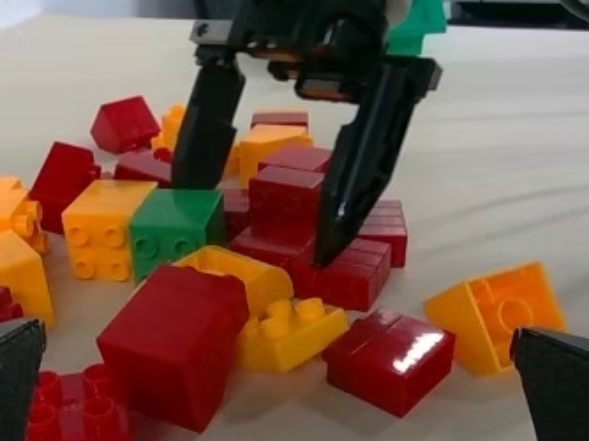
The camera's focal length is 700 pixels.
Asked to hand over the left-hand one of the two as seen in the picture, which would you give, the yellow brick @ 295,332 or the green block @ 173,223?
the green block

Stitching this image onto the right end of a panorama, would the green block @ 173,223 sit nearer the stitch line than the far edge?
yes

